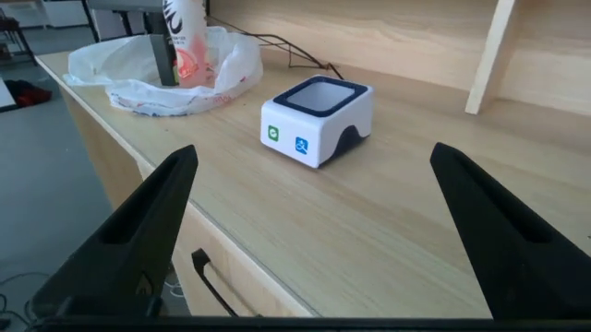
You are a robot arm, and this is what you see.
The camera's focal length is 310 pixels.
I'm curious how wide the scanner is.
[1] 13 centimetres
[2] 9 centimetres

1

